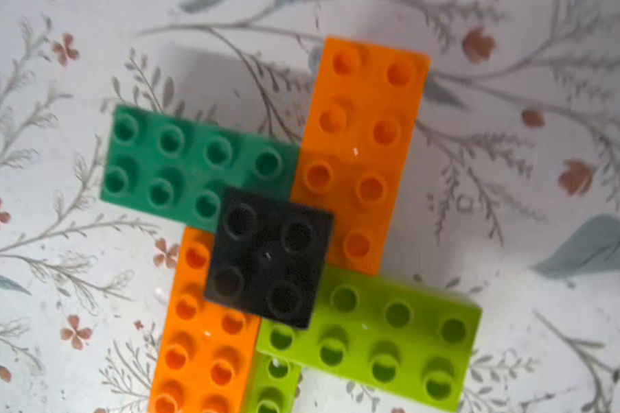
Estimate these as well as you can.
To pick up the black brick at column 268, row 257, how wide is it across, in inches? about 1.2 inches
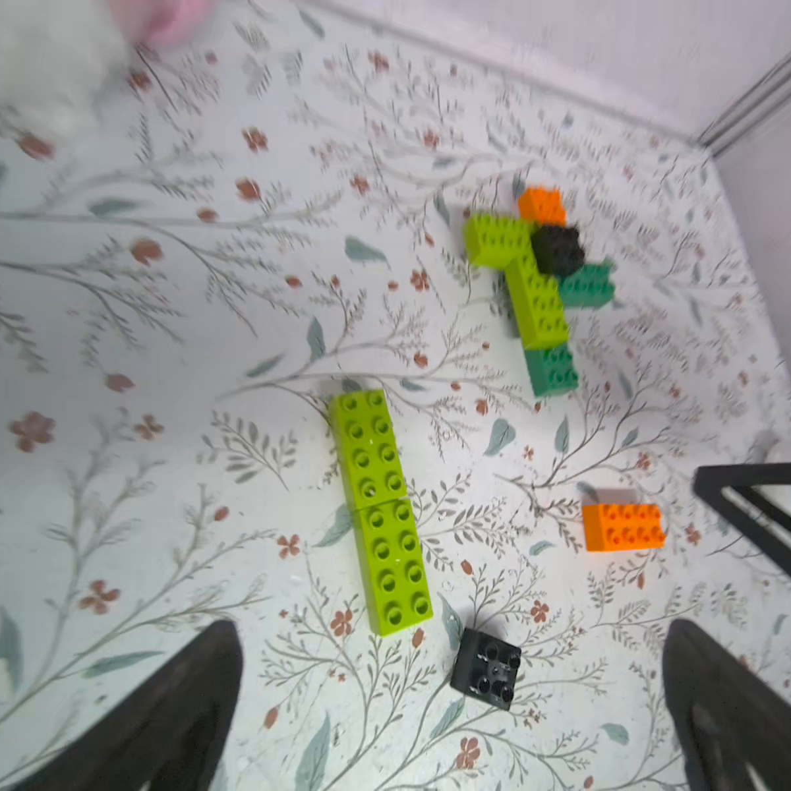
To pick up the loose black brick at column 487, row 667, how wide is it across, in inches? about 1.5 inches
